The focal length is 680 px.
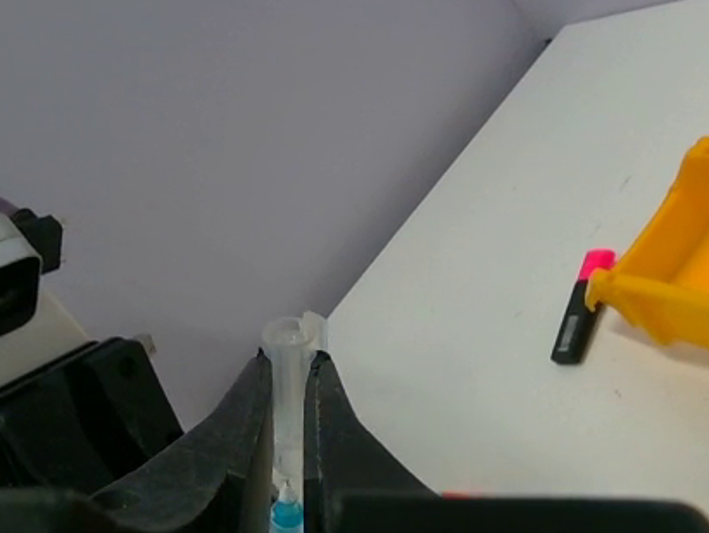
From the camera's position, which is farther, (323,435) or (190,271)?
(190,271)

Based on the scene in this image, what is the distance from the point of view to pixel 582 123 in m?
0.75

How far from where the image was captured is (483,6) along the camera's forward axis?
949 millimetres

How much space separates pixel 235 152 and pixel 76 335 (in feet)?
1.95

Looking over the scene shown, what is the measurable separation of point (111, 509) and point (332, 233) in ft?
2.72

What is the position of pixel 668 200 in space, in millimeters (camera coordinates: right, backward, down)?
(233, -516, -48)

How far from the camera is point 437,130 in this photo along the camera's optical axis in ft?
3.09

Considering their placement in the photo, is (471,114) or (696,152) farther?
(471,114)

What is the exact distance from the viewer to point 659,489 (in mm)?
419

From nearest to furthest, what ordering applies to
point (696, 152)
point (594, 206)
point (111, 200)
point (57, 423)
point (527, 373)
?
point (57, 423) < point (696, 152) < point (527, 373) < point (594, 206) < point (111, 200)

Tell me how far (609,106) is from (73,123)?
22.84 inches

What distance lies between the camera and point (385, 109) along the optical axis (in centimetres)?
90.3

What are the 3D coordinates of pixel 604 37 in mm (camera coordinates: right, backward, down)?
(303, -844, -278)

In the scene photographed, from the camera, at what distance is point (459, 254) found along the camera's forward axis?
748mm

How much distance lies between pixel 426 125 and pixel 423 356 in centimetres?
38.5

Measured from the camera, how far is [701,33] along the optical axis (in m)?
0.71

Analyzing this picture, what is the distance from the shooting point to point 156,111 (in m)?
0.77

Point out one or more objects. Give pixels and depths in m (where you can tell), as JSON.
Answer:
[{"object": "pink-capped marker", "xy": [577, 306], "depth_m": 0.551}, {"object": "clear pen cap", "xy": [292, 380]}]
